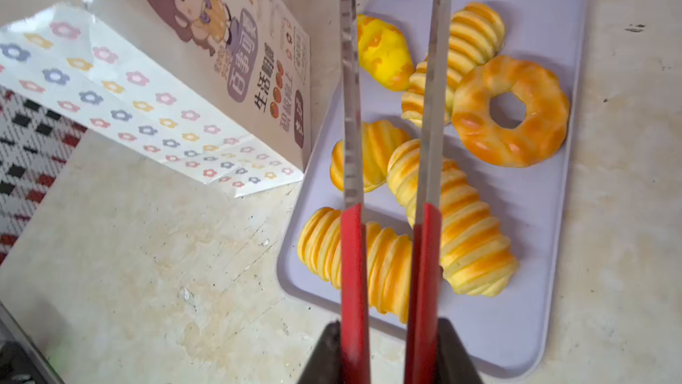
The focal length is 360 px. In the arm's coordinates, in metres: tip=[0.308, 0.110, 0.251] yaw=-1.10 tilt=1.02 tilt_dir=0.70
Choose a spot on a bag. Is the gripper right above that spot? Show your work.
Bag: pixel (130, 25)
Going straight down, the gripper lands at: (383, 351)
Error right in the picture ≈ -0.170 m
Error up in the picture ≈ 0.174 m
Picture right, in the arm's axes = (cos(yaw), sin(yaw)) = (cos(-1.10), sin(-1.10)) = (0.454, -0.891)
Picture up, in the arm's axes = (-sin(yaw), cos(yaw)) = (0.891, 0.454)
Move = error right · picture right + error up · picture up = -0.170 · (0.454, -0.891) + 0.174 · (0.891, 0.454) = (0.078, 0.230) m
New position = tip + move = (0.308, 0.110) + (0.078, 0.230) = (0.386, 0.340) m
Length of the move = √(0.078² + 0.230²) = 0.243 m
Lined up (within 0.02 m)? 0.243 ≥ 0.02, so no
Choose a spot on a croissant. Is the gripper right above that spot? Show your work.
Croissant: pixel (477, 259)
Going straight down, the gripper lands at: (383, 351)
Error right in the picture ≈ 0.009 m
Error up in the picture ≈ 0.062 m
Picture right, in the arm's axes = (cos(yaw), sin(yaw)) = (cos(-1.10), sin(-1.10)) = (0.454, -0.891)
Picture up, in the arm's axes = (-sin(yaw), cos(yaw)) = (0.891, 0.454)
Move = error right · picture right + error up · picture up = 0.009 · (0.454, -0.891) + 0.062 · (0.891, 0.454) = (0.059, 0.020) m
New position = tip + move = (0.308, 0.110) + (0.059, 0.020) = (0.367, 0.130) m
Length of the move = √(0.059² + 0.020²) = 0.062 m
Lined up (within 0.02 m)? 0.062 ≥ 0.02, so no
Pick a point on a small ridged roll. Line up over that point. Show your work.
Small ridged roll: pixel (382, 135)
Going straight down, the gripper lands at: (383, 351)
Error right in the picture ≈ -0.070 m
Error up in the picture ≈ 0.184 m
Picture right, in the arm's axes = (cos(yaw), sin(yaw)) = (cos(-1.10), sin(-1.10)) = (0.454, -0.891)
Picture up, in the arm's axes = (-sin(yaw), cos(yaw)) = (0.891, 0.454)
Move = error right · picture right + error up · picture up = -0.070 · (0.454, -0.891) + 0.184 · (0.891, 0.454) = (0.132, 0.146) m
New position = tip + move = (0.308, 0.110) + (0.132, 0.146) = (0.440, 0.256) m
Length of the move = √(0.132² + 0.146²) = 0.197 m
Lined up to begin with (within 0.02 m)? 0.197 ≥ 0.02, so no
